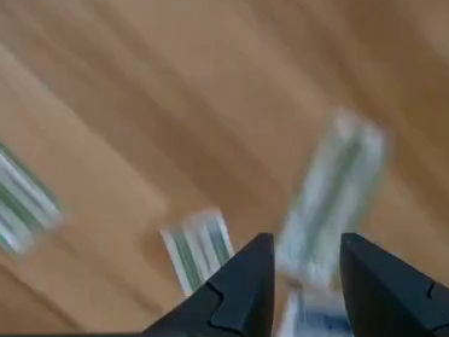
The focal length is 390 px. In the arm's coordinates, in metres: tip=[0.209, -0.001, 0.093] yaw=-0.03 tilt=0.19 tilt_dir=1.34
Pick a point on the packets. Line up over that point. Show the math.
Packets: pixel (331, 198)
Where the gripper would land: (287, 180)
Error right in the image ≈ 0.025 m
Error up in the image ≈ -0.010 m
Image right, in the arm's axes = (cos(yaw), sin(yaw)) = (cos(-0.03), sin(-0.03)) = (1.000, -0.030)
Image up, in the arm's axes = (-sin(yaw), cos(yaw)) = (0.030, 1.000)
Move = error right × image right + error up × image up = 0.025 × (1.000, -0.030) + (-0.010) × (0.030, 1.000) = (0.025, -0.011) m
Goal = tip + move = (0.209, -0.001) + (0.025, -0.011) = (0.234, -0.012) m
Distance to move = √(0.025² + (-0.011)²) = 0.027 m
Lined up before the move (within 0.02 m)? 0.027 ≥ 0.02, so no
